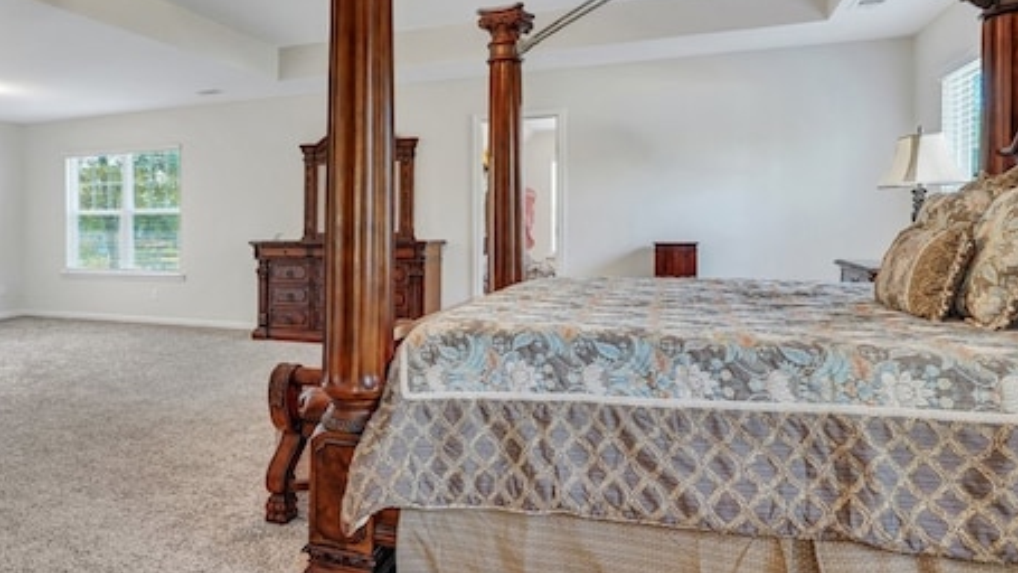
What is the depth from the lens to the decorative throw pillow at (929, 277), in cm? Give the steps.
Edge pixels: (955, 223), (918, 317)
Real size parallel to the image plane ≈ 29.2 cm
Size in pixels = sqrt((955 - 918)^2 + (317 - 223)^2) = 101 px
Focal length ≈ 670 px
Distance from the camera = focal length * real size / size in pixels = 670 * 29.2 / 101 = 193.7 cm
